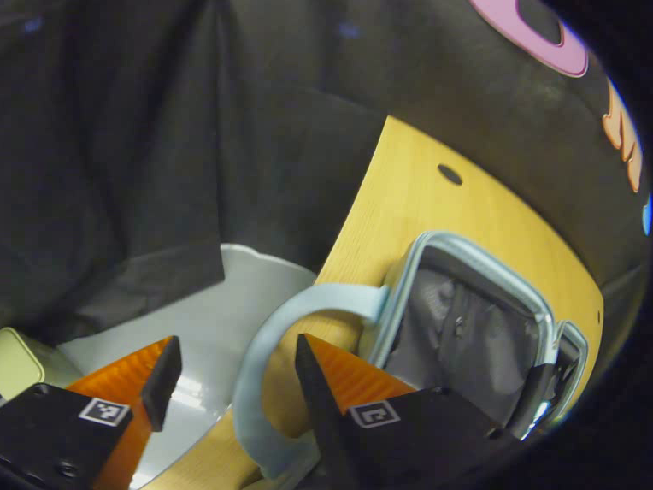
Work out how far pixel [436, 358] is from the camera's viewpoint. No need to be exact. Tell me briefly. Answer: 189 millimeters.
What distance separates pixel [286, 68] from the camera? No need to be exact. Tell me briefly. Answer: The camera is 460 millimeters from pixel [286, 68].
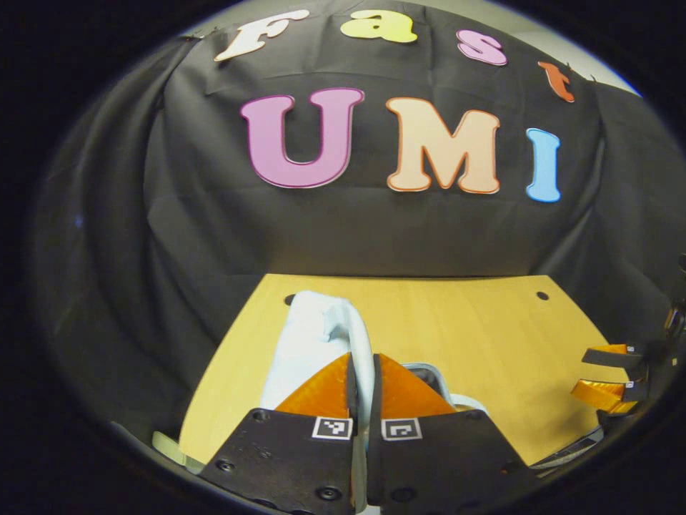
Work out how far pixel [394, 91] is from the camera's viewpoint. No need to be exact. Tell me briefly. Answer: 398 millimeters.
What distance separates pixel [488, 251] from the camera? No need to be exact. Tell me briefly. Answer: The camera is 624 millimeters from pixel [488, 251].
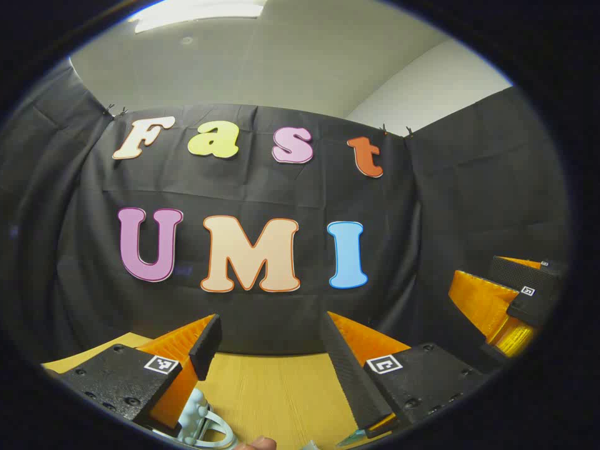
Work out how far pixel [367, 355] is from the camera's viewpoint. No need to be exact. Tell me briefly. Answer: 80 millimeters.
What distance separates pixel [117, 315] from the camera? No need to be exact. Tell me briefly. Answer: The camera is 492 millimeters from pixel [117, 315].
